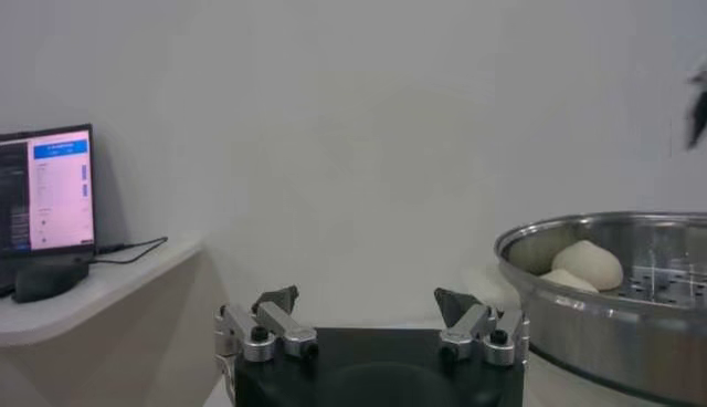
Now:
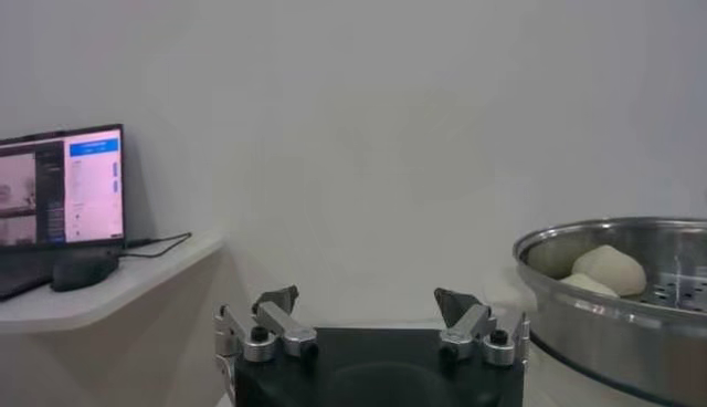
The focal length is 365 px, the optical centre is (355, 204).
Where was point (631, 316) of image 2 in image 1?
[610, 311]
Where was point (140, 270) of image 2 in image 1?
[113, 276]
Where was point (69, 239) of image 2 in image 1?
[34, 246]
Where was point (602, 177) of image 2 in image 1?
[579, 173]
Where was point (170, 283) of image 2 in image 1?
[146, 289]
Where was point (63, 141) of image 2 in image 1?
[27, 142]
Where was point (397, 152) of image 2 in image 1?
[377, 150]
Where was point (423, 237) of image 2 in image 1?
[405, 235]
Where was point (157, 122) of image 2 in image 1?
[129, 122]
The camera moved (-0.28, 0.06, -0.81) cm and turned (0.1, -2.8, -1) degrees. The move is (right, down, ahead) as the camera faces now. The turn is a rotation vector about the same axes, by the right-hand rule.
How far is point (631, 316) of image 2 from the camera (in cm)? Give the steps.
In image 1: (610, 311)
Lens distortion: small
With the camera's turn undone = (610, 311) rotated by (-0.1, 2.8, 1) degrees = (636, 320)
Shift in x = 636 - 631 = 5 px, too small to triangulate
Depth by eye ≈ 26.5 cm
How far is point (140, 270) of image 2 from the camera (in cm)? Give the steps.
In image 1: (113, 276)
Lens distortion: small
With the camera's turn undone = (113, 276) rotated by (-0.1, 2.8, 1) degrees = (137, 271)
Shift in x = 137 - 140 = -3 px, too small to triangulate
Depth by eye ≈ 57.8 cm
